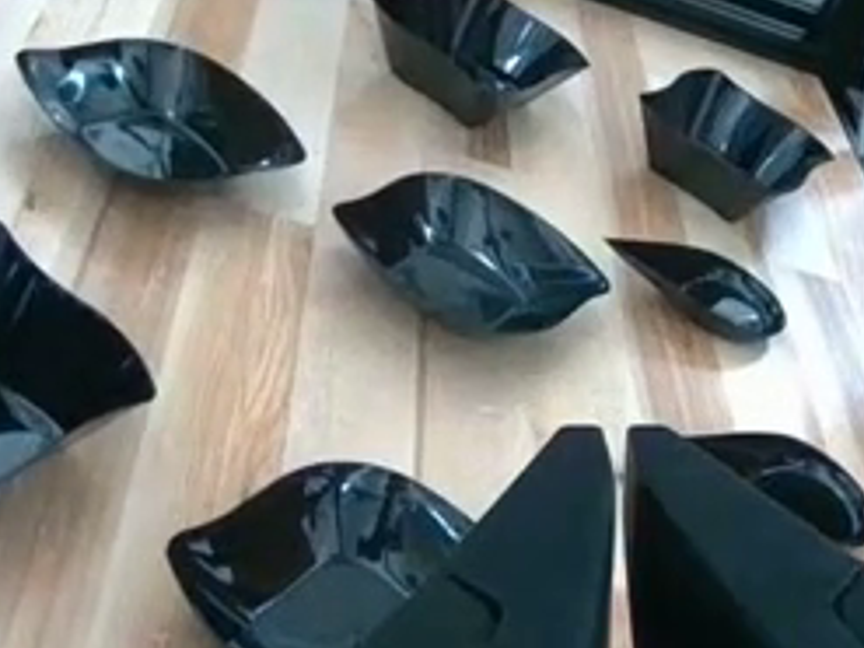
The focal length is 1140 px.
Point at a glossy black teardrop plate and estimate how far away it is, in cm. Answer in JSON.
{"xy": [701, 278], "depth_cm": 50.5}
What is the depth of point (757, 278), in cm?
52.6
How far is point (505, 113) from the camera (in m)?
0.576
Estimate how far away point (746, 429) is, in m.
0.463
